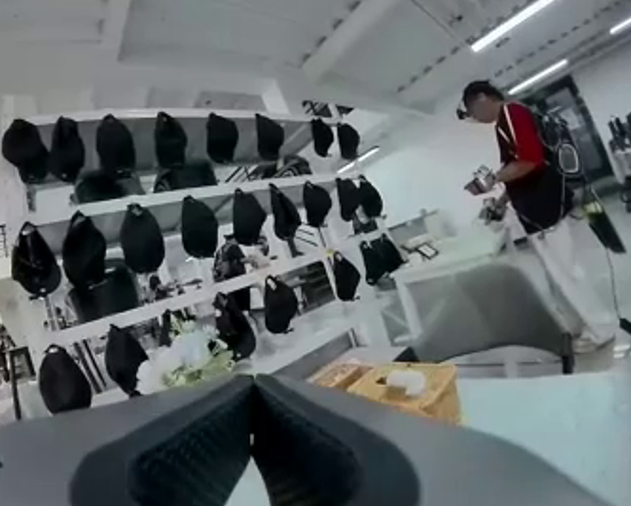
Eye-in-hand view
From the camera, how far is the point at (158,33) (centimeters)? Estimated at 152.8 centimeters.
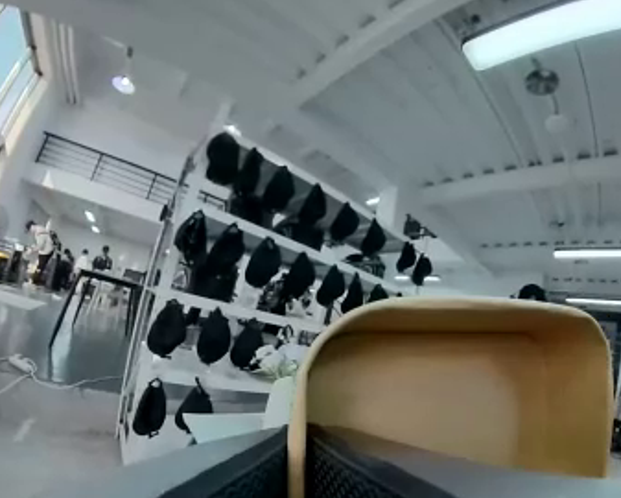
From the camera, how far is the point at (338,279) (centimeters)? Estimated at 162.6 centimeters.
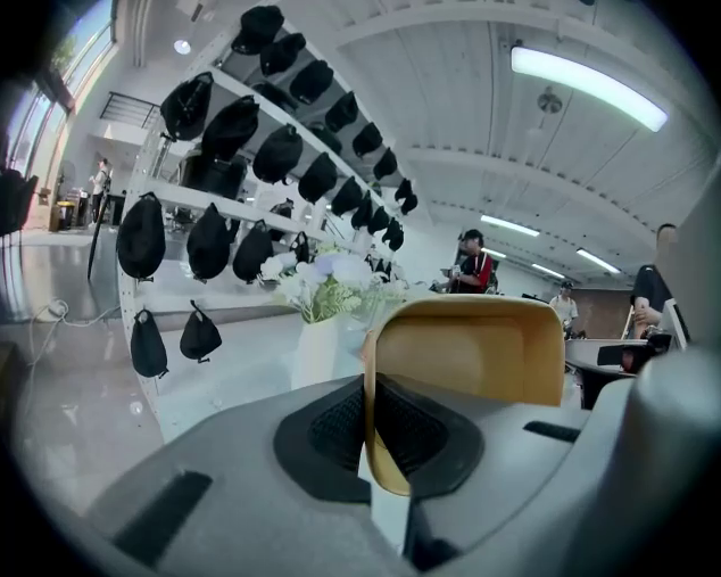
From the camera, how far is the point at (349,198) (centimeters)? Estimated at 90.7 centimeters.
